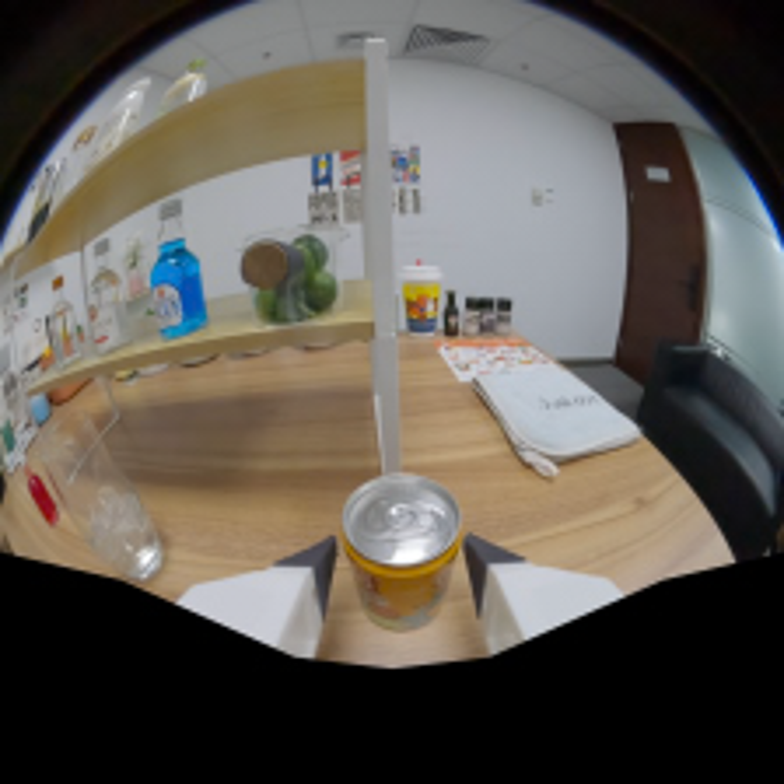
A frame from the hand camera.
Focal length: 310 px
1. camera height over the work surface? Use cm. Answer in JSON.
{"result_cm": 20.1}
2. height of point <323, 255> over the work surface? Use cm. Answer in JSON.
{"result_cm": 19.6}
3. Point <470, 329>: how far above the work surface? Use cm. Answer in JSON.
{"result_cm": 1.8}
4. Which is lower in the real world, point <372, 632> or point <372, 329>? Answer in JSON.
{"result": "point <372, 632>"}
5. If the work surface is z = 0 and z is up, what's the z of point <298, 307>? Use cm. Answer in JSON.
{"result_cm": 16.9}
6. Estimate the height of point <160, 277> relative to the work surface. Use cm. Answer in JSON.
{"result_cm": 20.4}
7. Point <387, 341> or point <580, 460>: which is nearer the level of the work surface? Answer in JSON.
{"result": "point <580, 460>"}
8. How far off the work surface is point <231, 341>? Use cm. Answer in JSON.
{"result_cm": 15.6}
